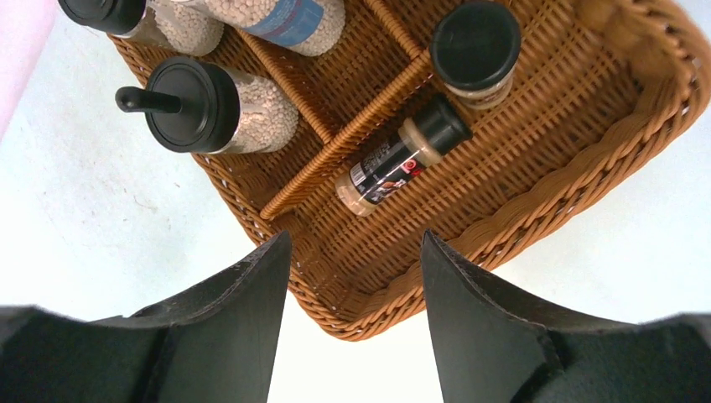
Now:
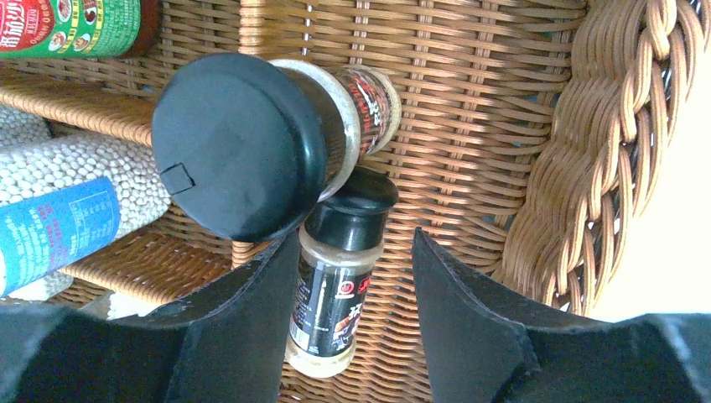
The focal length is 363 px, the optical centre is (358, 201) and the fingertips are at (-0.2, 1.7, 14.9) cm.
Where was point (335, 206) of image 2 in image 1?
[443, 114]
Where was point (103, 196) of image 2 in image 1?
[316, 16]
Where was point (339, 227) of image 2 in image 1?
[436, 127]
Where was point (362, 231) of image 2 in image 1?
[445, 138]
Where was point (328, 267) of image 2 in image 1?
[410, 144]
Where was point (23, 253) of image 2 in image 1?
[272, 20]
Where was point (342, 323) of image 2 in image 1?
[389, 184]
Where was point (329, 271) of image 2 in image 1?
[408, 147]
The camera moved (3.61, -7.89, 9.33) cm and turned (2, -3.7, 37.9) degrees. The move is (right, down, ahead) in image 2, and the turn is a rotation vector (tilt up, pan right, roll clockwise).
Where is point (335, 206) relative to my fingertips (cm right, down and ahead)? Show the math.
Match in image 1: (443, 114)
Lens distortion: small
With the camera's turn undone = (443, 114) rotated by (-2, 3.7, -37.9) degrees = (397, 84)
Shift in y = 84 - 206 = -122 px
Pixels from centre = 84 - 201 = -117 px
Depth = (focal length * move down - pixels from centre * move ahead) / shift = (363 * (-7.89) - (-117) * 9.33) / (-122) = (-2864.07 - (-1091.61)) / (-122) = -1772.46 / (-122) = 14.5 cm
Right of the camera = (x - centre x) * depth / focal length = (335 - 358) * 14.5 / 363 = -0.9 cm
Down from the camera = (y - centre y) * depth / focal length = (206 - 201) * 14.5 / 363 = 0.2 cm
From the fingertips = (right, down, depth) - fingertips = (-0.9, 0.2, 14.5) - (-0.2, 1.7, 14.9) = (-0.7, -1.5, -0.4) cm
Would closing now pinch that exact spot? maybe
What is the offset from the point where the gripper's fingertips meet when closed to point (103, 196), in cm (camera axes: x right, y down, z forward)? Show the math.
Match in image 1: (316, 16)
Lens distortion: small
With the camera's turn undone = (316, 16) rotated by (-2, 3.7, -37.9) degrees = (241, 89)
Shift in x = 241 - 103 = 138 px
Pixels from centre = 241 - 358 = -117 px
Depth = (focal length * move right - pixels from centre * move ahead) / shift = (363 * 3.61 - (-117) * 9.33) / 138 = (1310.43 - (-1091.61)) / 138 = 2402.04 / 138 = 17.4 cm
Right of the camera ~ -12.4 cm
Down from the camera ~ -0.3 cm
From the fingertips = (right, down, depth) - fingertips = (-12.4, -0.3, 17.4) - (-0.2, 1.7, 14.9) = (-12.2, -2.0, 2.5) cm
Would closing now pinch that exact spot? no
